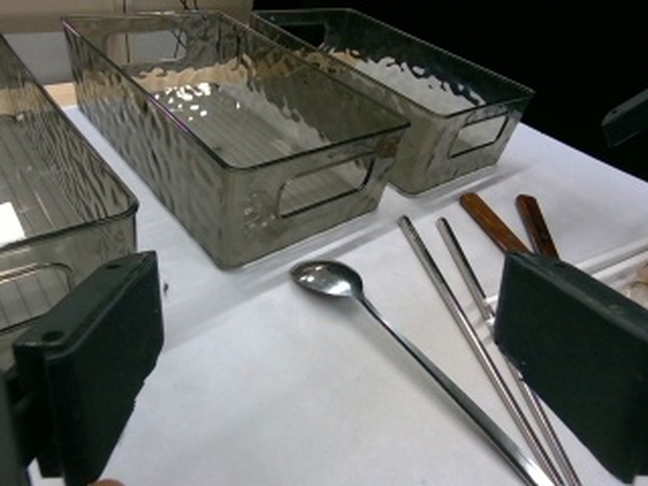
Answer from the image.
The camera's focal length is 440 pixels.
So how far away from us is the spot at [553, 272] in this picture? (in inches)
I'd say 3.4 in.
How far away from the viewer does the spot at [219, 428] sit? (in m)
The camera is 0.198 m from the spot at [219, 428].
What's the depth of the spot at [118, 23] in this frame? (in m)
The depth is 0.375 m.
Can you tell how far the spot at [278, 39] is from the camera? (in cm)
Its depth is about 43.9 cm.
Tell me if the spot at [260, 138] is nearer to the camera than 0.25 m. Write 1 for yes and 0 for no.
0
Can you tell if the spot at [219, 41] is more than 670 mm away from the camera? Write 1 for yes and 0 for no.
0
